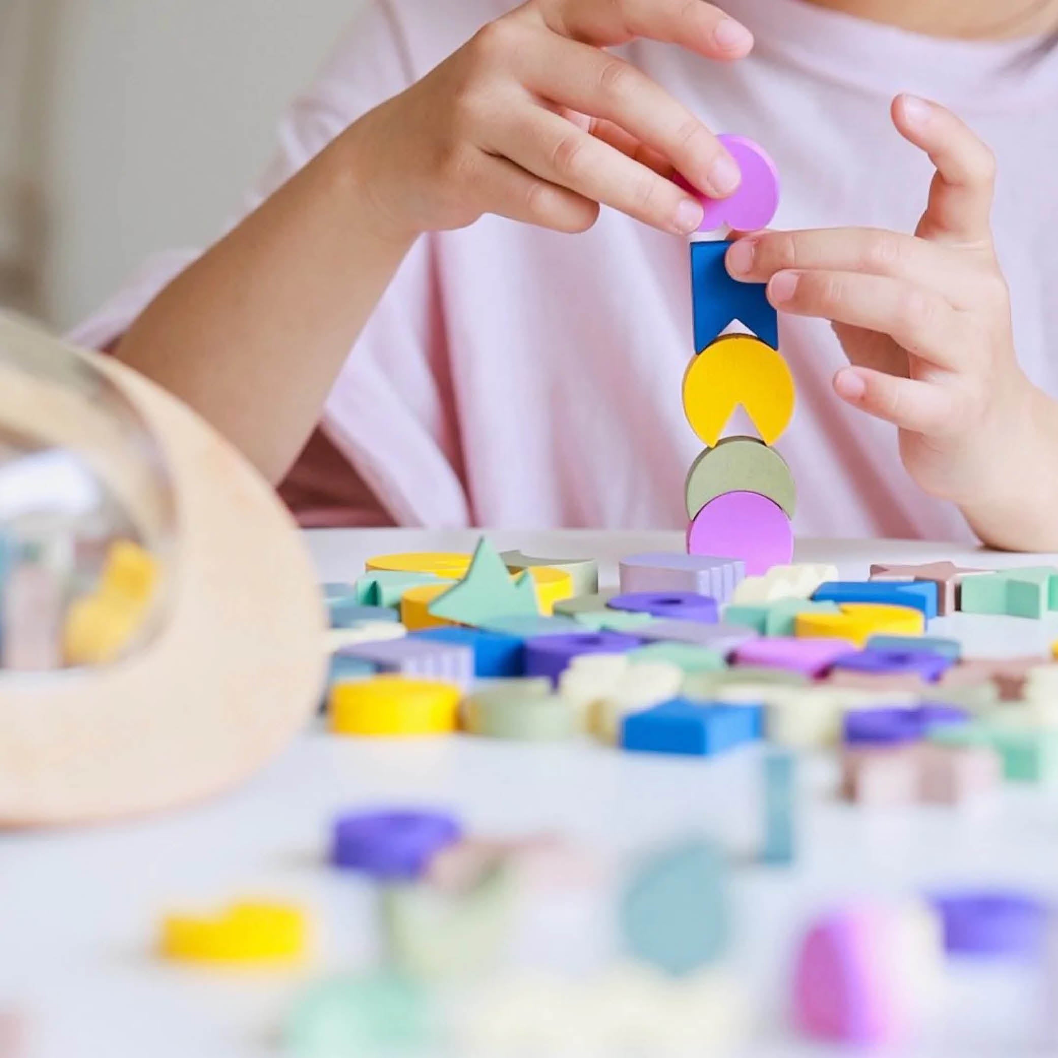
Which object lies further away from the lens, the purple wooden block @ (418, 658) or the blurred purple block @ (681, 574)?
The blurred purple block
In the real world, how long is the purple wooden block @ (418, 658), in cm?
3.2 cm
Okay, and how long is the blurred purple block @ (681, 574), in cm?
3.5 cm
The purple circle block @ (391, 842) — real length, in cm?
2.4 cm
